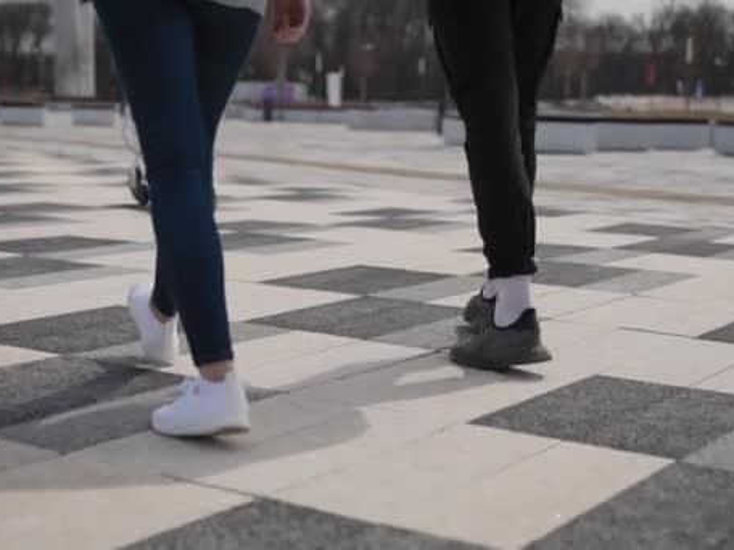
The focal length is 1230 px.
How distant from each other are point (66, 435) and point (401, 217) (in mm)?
4793

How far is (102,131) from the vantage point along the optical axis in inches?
1042

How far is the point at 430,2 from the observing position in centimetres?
312

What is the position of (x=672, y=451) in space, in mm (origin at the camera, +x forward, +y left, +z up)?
(2375, -588, -340)

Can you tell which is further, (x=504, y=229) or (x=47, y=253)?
(x=47, y=253)

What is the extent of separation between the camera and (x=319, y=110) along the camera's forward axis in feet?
131

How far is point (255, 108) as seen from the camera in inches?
1699

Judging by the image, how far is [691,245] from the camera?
596 cm

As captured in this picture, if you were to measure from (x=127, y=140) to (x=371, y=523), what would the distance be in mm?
4506

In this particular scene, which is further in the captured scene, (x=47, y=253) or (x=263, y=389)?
(x=47, y=253)

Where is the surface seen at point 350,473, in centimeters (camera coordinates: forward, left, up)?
(220, 3, -36)

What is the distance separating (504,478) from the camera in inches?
86.2

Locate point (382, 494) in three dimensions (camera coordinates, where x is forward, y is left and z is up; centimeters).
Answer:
(208, -3, -37)

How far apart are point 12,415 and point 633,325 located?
6.45ft

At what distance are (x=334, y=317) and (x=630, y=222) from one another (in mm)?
3696

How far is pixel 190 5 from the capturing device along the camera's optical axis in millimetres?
2422

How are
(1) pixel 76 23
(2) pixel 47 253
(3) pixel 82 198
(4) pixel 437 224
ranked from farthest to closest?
(1) pixel 76 23 > (3) pixel 82 198 > (4) pixel 437 224 > (2) pixel 47 253

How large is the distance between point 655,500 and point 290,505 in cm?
61

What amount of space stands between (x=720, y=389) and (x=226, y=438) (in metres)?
1.21

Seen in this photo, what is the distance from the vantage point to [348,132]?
93.8 feet

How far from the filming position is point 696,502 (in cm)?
206

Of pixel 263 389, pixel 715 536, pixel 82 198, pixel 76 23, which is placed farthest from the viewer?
pixel 76 23

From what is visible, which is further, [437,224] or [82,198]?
[82,198]
